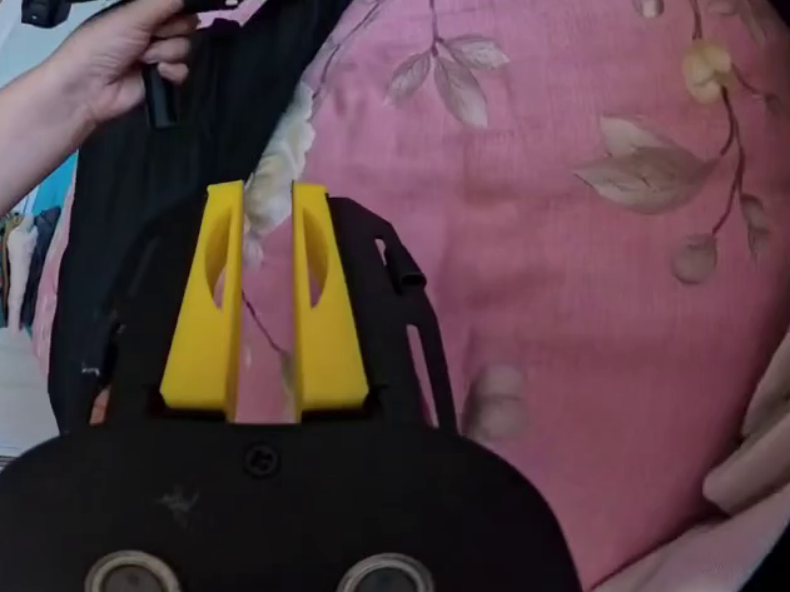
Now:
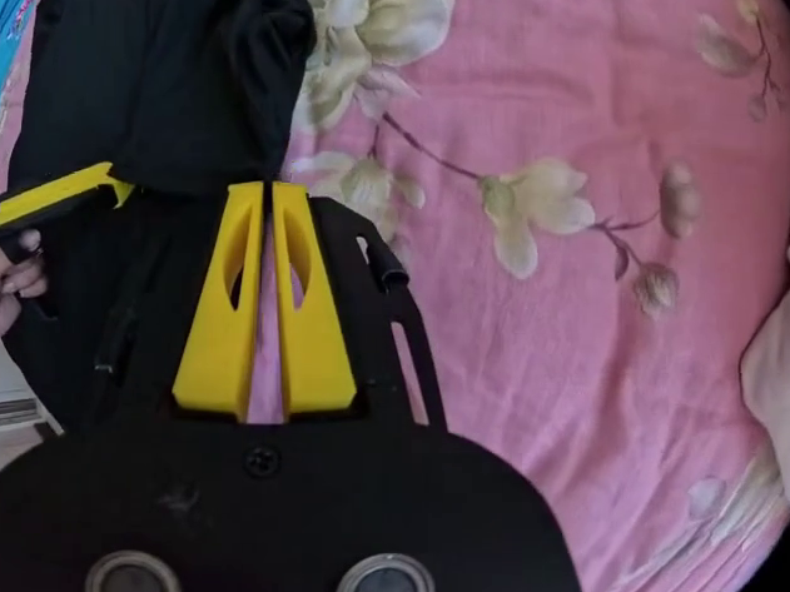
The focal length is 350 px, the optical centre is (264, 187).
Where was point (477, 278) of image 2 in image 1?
hidden
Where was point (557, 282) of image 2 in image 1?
hidden
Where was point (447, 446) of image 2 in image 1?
on the gripper
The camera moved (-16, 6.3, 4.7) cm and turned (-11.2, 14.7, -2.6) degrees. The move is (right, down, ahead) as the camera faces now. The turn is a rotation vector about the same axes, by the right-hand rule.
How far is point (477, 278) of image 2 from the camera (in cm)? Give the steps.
Match in image 1: hidden, so can't triangulate
Estimated depth ≈ 15.5 cm
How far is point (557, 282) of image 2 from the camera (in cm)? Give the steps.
Match in image 1: hidden, so can't triangulate
Estimated depth ≈ 13.3 cm
